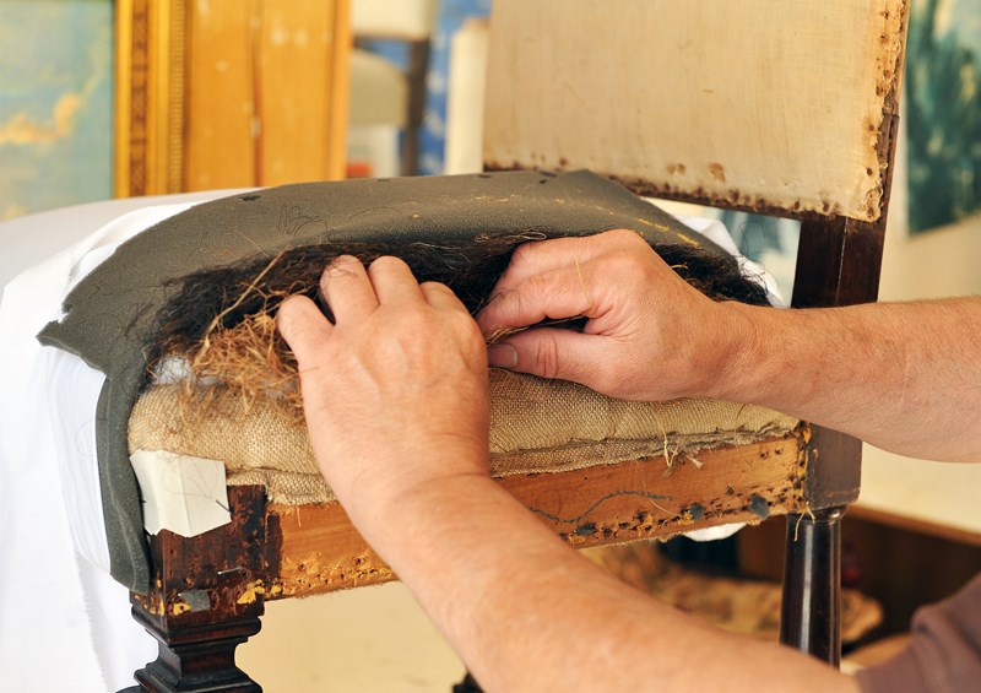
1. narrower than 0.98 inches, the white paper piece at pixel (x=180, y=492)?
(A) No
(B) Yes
A
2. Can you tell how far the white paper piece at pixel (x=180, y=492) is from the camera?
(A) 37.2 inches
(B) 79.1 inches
A
